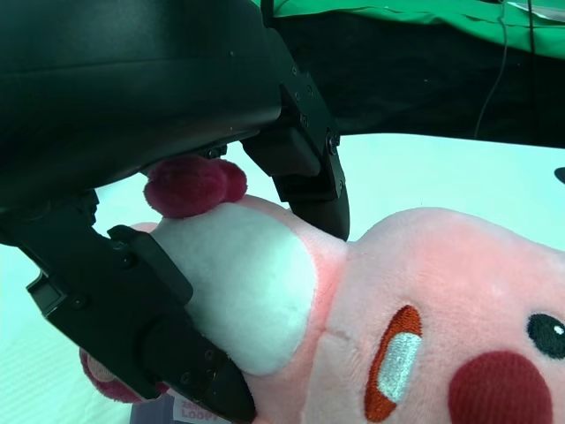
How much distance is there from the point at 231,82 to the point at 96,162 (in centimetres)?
3.3

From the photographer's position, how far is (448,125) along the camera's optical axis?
719 mm

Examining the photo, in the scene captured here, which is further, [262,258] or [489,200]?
[489,200]

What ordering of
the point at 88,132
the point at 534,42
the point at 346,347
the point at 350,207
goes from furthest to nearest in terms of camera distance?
the point at 534,42
the point at 350,207
the point at 346,347
the point at 88,132

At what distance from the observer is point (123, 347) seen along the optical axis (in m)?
0.07

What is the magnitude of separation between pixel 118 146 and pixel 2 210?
0.87 inches

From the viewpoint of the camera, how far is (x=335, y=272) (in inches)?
3.57

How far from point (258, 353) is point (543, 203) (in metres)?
0.39

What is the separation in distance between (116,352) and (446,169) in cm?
40.0

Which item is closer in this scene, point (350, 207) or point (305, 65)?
point (350, 207)

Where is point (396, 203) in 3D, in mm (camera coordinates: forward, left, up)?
(341, -107, 8)

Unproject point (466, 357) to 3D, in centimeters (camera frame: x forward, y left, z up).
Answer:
(7.0, -3.6, -2.9)

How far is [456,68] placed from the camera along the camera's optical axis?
25.96 inches

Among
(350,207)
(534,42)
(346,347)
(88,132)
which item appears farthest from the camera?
(534,42)

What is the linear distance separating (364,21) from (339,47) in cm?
6.2

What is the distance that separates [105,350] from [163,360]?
0.01 metres

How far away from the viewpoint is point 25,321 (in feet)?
0.70

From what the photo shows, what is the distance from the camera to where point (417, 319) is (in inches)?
2.97

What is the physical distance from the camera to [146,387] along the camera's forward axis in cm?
7.7

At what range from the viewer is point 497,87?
666mm

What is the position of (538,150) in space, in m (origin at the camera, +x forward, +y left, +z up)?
(0.455, -0.329, 0.081)

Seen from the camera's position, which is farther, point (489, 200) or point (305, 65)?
point (305, 65)

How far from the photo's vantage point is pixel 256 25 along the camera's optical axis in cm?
8.3
